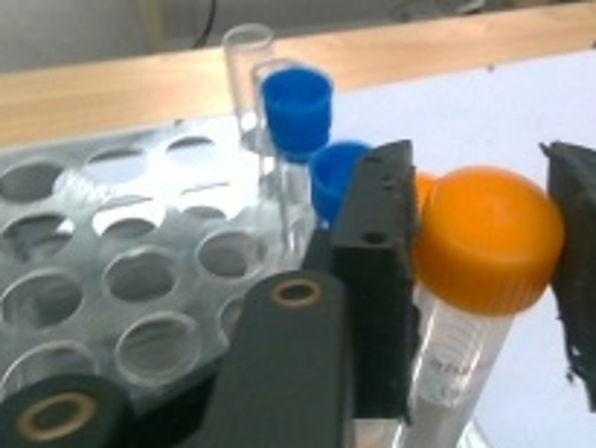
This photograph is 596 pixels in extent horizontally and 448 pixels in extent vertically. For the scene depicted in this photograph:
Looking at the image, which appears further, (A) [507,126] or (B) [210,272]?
(A) [507,126]

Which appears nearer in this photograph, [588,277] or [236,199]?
[588,277]

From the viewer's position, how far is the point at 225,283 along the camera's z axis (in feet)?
0.57

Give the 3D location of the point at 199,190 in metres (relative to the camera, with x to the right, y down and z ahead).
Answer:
(-0.029, -0.010, 0.200)

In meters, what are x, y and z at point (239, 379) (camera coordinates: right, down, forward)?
(-0.005, 0.015, 0.063)

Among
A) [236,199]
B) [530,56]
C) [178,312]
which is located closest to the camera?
[178,312]

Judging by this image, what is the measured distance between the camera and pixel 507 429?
8.72 inches

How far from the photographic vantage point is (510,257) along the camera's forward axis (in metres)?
0.09

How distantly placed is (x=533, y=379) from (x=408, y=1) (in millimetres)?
1915

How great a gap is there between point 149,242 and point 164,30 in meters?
1.60

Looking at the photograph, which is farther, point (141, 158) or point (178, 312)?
point (141, 158)

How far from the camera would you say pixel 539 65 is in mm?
403

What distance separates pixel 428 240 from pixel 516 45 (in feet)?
1.38

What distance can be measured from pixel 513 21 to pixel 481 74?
0.447ft

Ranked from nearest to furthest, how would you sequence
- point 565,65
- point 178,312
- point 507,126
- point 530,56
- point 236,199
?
1. point 178,312
2. point 236,199
3. point 507,126
4. point 565,65
5. point 530,56

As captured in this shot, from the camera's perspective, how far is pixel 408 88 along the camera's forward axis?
14.88 inches

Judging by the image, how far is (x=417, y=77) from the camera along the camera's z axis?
42.3 centimetres

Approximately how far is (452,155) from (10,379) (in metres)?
0.24

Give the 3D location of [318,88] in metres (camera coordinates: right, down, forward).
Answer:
(0.005, -0.031, 0.145)

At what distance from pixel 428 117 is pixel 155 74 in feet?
0.58

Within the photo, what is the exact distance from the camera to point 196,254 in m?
0.18

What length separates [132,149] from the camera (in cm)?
21.2

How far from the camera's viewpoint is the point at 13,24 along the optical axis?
1768 millimetres
